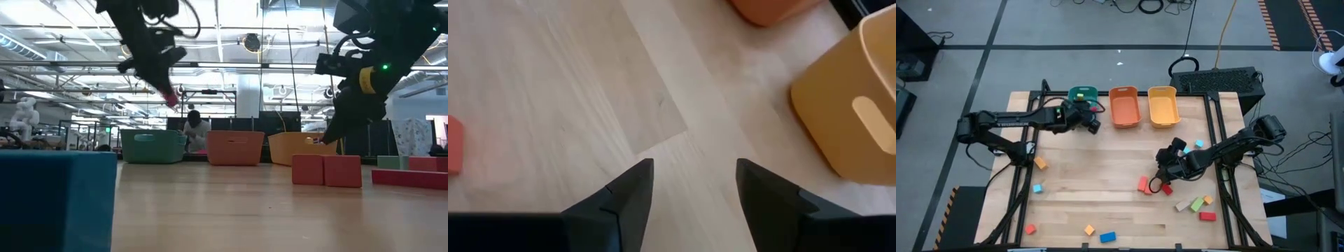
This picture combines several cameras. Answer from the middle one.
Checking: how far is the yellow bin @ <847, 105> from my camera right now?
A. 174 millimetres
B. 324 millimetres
A
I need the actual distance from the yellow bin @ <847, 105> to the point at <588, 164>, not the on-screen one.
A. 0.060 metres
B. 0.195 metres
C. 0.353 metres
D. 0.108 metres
B
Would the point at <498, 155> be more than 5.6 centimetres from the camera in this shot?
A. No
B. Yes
B
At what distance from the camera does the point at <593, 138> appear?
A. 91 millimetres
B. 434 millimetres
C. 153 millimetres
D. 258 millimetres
C
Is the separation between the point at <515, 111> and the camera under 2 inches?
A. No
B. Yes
A
